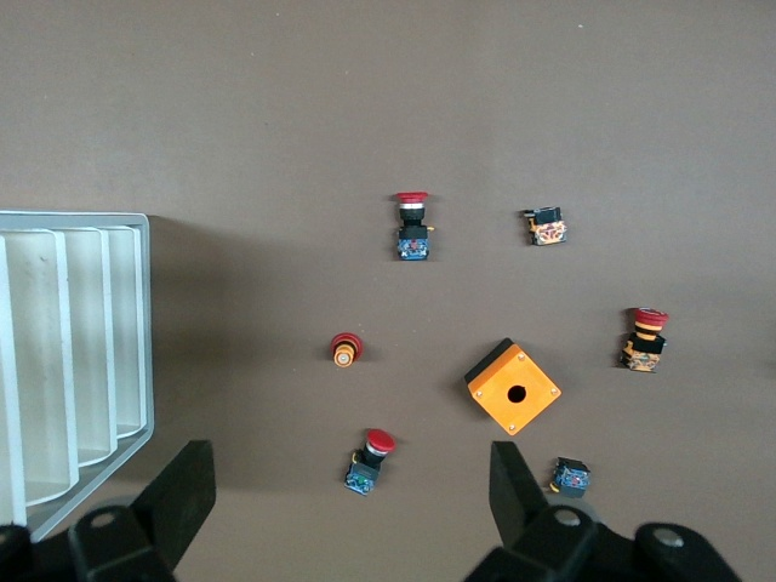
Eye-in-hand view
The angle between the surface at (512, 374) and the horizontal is 3°.
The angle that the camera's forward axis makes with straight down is 9°.
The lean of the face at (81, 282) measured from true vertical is 7°.
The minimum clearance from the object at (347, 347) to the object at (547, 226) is 0.239 m.
